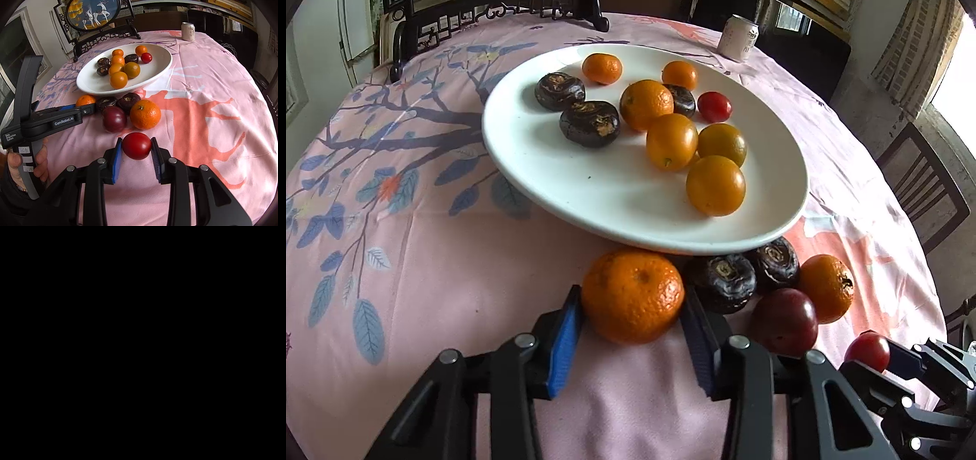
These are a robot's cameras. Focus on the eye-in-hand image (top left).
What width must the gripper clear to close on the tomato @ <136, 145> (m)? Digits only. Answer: 0.031
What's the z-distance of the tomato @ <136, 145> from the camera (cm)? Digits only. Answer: 10.4
